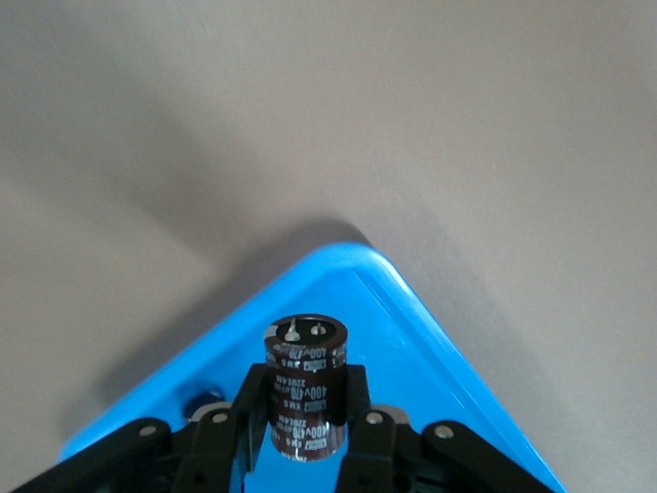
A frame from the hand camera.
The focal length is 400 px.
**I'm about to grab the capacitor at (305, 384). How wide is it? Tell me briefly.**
Maybe 2.7 cm.

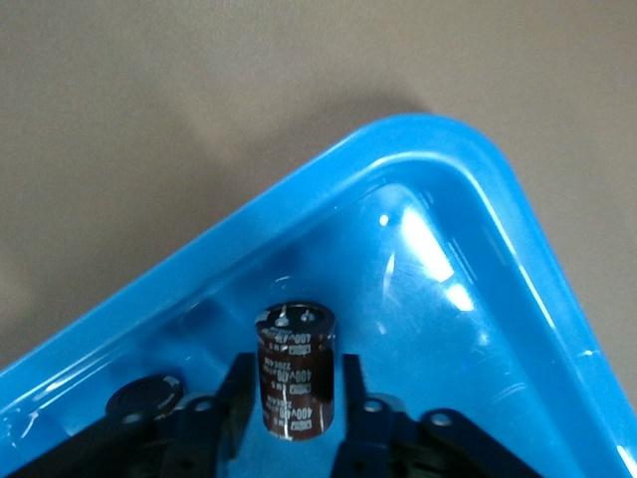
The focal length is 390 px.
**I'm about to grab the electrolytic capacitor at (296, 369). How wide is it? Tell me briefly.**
Maybe 2.8 cm.

